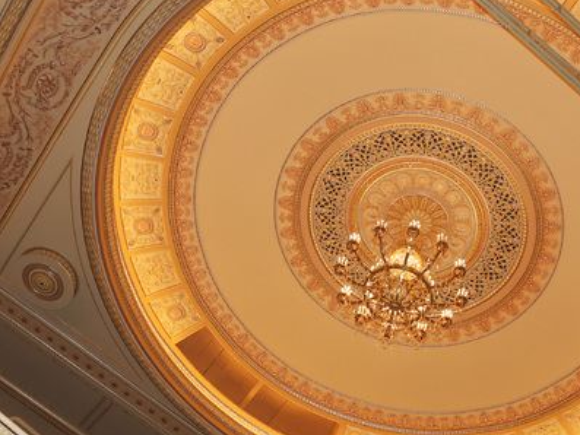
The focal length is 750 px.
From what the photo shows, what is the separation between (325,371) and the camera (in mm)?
10601

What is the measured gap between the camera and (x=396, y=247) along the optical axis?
32.6 ft

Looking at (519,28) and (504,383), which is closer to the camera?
(519,28)

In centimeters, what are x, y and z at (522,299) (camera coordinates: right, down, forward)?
(314, 111, 985)

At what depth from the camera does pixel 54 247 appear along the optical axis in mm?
9028

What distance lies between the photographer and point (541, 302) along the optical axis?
980 centimetres

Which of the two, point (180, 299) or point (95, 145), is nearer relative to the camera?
point (95, 145)

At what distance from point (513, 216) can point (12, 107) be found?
235 inches

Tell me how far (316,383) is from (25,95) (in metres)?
5.38

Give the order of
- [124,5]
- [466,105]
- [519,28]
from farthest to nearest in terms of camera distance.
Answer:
[466,105]
[124,5]
[519,28]

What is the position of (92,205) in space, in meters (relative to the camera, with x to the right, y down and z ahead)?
(-2.22, -0.13, 8.83)

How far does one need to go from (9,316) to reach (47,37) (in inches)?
135

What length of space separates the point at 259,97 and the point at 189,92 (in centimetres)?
83

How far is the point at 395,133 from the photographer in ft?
31.1

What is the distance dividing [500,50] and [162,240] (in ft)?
15.8

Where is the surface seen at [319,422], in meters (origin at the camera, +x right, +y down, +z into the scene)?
(0.42, 2.94, 10.62)

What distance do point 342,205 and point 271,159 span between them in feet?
3.61

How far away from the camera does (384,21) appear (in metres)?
8.63

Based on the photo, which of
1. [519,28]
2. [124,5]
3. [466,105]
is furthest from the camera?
[466,105]

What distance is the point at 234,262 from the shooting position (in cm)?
1026

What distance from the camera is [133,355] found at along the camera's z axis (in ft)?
31.0

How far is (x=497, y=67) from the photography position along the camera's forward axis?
873 cm

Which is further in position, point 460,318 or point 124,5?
point 460,318
